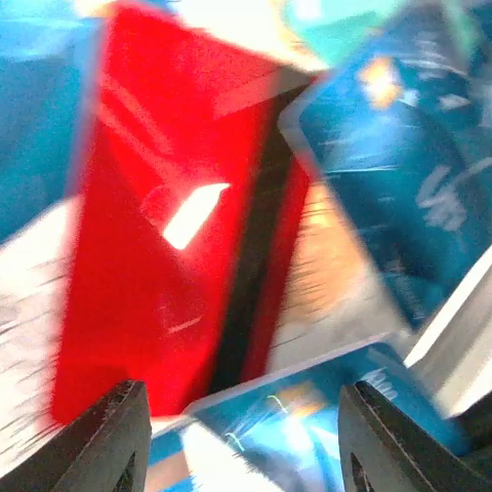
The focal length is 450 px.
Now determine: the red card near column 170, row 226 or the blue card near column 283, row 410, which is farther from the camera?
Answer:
the blue card
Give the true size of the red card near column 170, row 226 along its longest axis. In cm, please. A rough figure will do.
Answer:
8 centimeters
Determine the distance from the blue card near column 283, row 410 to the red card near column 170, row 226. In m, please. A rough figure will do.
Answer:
0.06 meters
